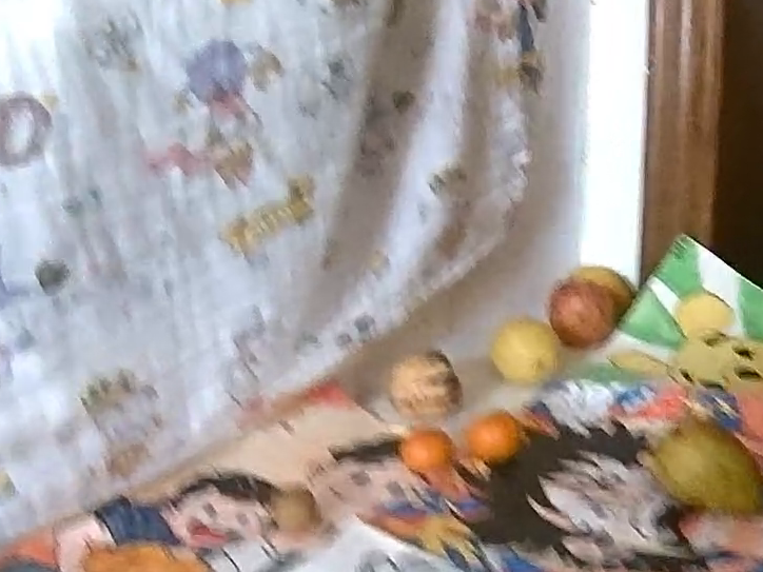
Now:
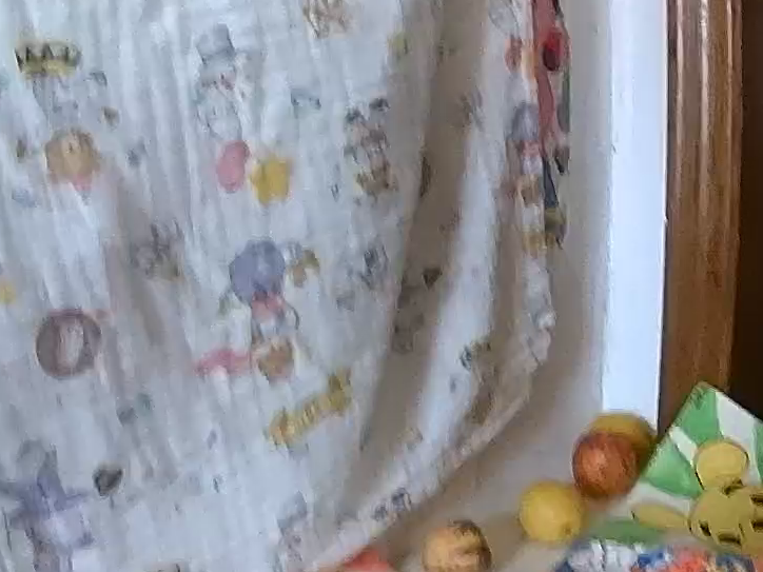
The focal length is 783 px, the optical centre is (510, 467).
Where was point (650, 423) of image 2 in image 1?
[630, 277]
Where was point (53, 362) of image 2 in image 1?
[0, 150]
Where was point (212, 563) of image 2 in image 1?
[161, 375]
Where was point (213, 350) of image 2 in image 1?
[168, 146]
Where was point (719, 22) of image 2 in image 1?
out of view
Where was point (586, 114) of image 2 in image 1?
out of view
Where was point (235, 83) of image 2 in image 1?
out of view
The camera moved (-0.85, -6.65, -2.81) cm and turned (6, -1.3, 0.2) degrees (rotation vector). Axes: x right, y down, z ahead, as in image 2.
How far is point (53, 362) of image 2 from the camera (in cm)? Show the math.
Match in image 1: (0, 150)
Lens distortion: too large to triangulate
Estimated depth ~ 34.1 cm
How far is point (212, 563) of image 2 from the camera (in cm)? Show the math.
Match in image 1: (161, 375)
Lens distortion: too large to triangulate
Estimated depth ~ 45.1 cm
